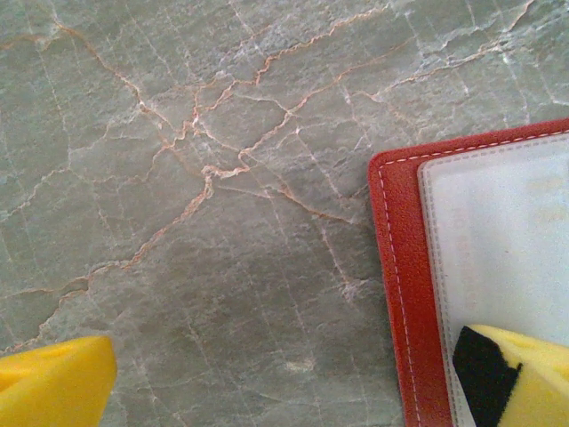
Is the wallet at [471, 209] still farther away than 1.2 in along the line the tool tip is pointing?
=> no
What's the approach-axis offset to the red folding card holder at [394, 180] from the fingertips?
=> 0.022 m
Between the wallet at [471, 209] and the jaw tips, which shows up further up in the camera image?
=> the wallet at [471, 209]
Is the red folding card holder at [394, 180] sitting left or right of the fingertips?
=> right
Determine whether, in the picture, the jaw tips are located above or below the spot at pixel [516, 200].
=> below
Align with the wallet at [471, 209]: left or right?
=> right
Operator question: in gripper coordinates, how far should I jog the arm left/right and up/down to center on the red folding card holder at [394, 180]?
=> right by 0.030 m / up by 0.039 m
